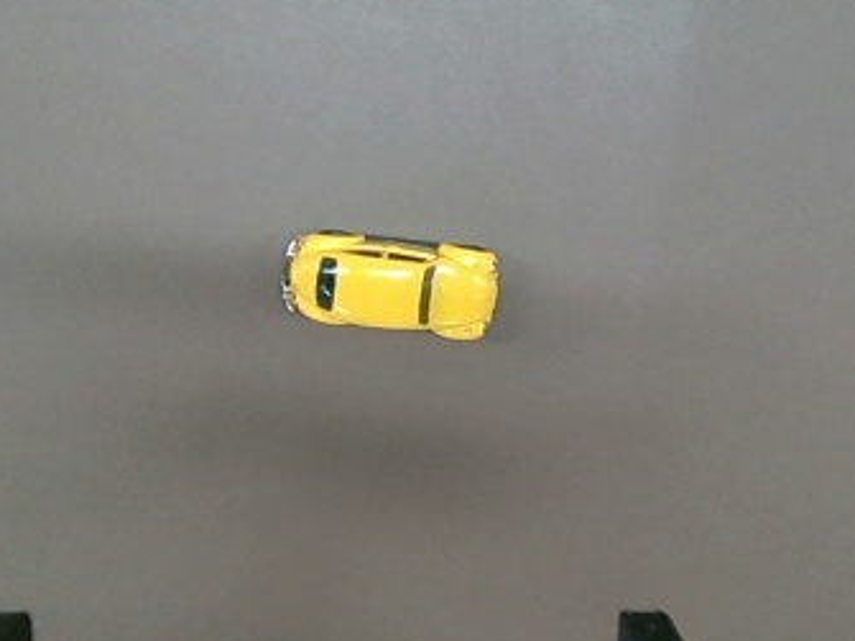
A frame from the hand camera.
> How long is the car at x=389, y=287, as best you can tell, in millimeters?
108 millimeters
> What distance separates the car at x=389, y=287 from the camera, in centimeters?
48.4 centimeters
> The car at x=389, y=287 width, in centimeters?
4.4 centimeters
